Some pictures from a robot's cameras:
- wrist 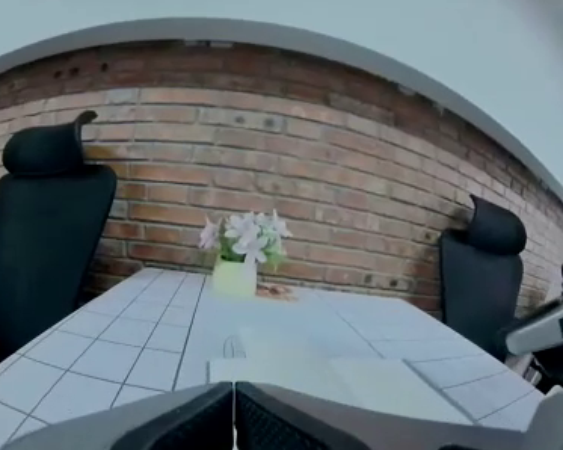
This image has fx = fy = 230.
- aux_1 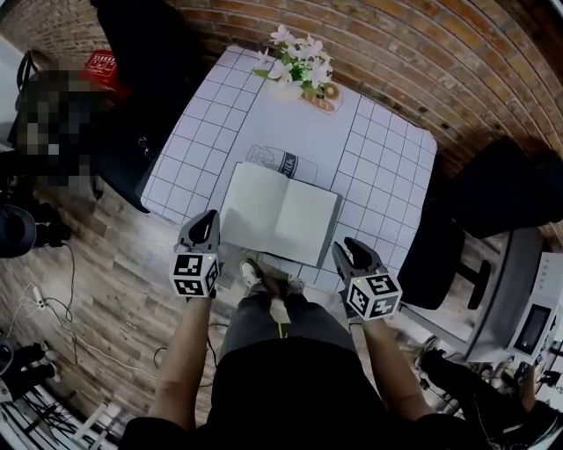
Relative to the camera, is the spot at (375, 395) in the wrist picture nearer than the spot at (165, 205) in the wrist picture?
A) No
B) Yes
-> B
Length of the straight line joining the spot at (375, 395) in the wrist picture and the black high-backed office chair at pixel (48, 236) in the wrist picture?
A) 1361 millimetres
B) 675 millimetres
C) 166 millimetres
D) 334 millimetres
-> B
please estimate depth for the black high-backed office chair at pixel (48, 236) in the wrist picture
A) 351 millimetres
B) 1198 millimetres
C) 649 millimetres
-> A
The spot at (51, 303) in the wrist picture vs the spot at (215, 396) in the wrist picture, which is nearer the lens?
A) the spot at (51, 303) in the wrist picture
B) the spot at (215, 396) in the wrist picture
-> B
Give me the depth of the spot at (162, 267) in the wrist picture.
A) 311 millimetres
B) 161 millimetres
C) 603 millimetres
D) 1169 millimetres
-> C
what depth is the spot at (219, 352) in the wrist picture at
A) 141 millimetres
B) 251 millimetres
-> B
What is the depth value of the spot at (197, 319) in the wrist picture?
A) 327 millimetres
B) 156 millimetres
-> A
